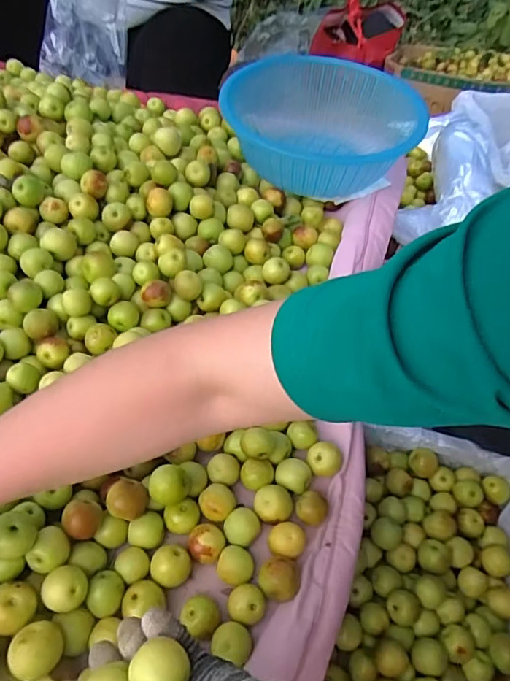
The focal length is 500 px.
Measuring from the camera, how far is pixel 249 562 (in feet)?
1.342

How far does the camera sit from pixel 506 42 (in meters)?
1.932

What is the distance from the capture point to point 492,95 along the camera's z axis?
4.697 ft

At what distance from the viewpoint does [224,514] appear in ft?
1.412

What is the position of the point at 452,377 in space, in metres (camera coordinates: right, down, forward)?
(0.082, 0.016, 0.210)

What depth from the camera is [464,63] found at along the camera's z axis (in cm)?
171.5

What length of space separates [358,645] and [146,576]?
26.7cm

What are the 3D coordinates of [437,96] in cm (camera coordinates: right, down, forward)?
(57.0, -76.3, 158.8)

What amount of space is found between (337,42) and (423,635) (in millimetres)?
1815

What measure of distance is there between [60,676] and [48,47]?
3.576 feet

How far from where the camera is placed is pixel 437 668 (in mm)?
506

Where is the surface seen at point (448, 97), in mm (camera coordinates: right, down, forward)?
(609, -766, 1600)

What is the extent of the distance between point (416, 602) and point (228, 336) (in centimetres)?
42.6

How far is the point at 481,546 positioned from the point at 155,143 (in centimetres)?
66.3

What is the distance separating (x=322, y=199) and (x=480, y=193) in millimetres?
448

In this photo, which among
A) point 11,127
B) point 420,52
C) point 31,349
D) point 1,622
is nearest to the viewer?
point 1,622

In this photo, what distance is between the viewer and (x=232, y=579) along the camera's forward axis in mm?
399

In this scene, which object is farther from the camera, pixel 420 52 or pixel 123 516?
pixel 420 52

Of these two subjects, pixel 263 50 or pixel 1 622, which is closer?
pixel 1 622

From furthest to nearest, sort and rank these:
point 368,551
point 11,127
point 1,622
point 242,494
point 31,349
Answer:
1. point 11,127
2. point 368,551
3. point 31,349
4. point 242,494
5. point 1,622

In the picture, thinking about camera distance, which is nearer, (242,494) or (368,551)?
(242,494)

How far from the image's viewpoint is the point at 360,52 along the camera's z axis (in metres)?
1.603

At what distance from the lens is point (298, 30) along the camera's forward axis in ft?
6.338
